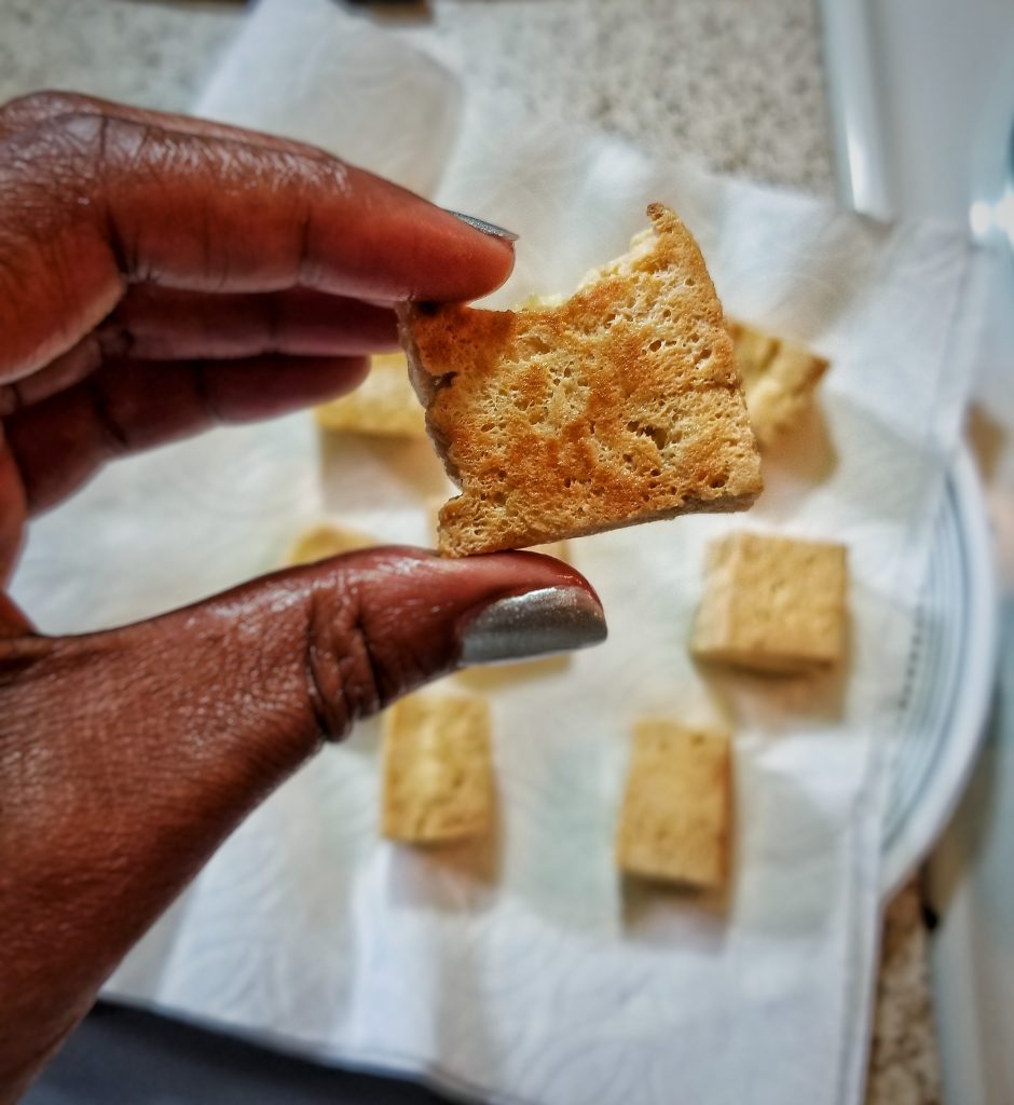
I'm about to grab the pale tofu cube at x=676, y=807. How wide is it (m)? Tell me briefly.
The pale tofu cube at x=676, y=807: about 0.017 meters.
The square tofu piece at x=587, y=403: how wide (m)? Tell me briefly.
Approximately 0.034 meters.
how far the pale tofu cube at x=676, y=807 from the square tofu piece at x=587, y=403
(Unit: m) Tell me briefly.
Estimated: 0.089 meters.
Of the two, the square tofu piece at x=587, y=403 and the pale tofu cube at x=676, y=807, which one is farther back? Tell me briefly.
the pale tofu cube
